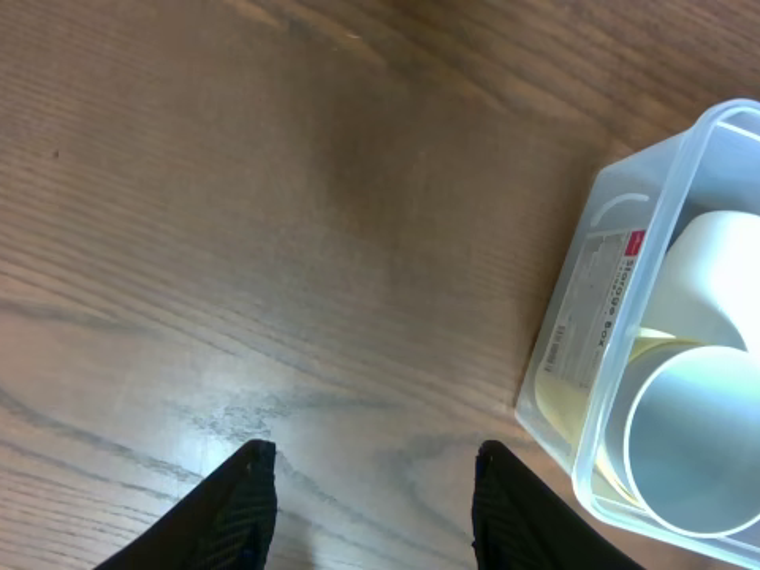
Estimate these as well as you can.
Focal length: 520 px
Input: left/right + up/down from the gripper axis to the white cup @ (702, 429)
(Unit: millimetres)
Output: right 146 mm, down 79 mm
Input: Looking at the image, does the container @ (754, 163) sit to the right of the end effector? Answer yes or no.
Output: yes
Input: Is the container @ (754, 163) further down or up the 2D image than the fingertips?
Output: up
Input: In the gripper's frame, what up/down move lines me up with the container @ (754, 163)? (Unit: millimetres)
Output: up 21 mm
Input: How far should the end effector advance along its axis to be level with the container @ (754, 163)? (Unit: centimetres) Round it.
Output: 17 cm
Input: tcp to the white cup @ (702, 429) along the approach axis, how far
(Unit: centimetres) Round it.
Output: 10 cm
